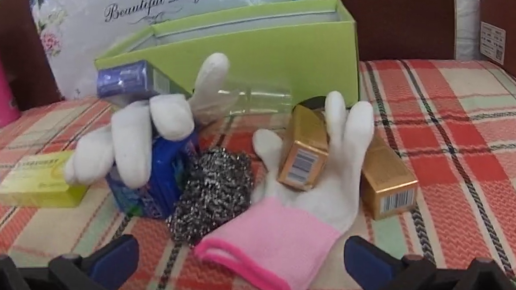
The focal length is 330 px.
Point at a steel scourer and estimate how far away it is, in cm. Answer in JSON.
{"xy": [215, 192], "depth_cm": 20.0}
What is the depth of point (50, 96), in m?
0.570
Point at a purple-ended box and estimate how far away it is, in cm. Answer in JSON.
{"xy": [128, 81], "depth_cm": 19.5}
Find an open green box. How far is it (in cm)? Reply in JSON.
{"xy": [261, 50], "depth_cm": 28.7}
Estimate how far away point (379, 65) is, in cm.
38.4
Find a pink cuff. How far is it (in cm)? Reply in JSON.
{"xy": [283, 234], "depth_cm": 17.4}
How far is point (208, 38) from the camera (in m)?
0.289
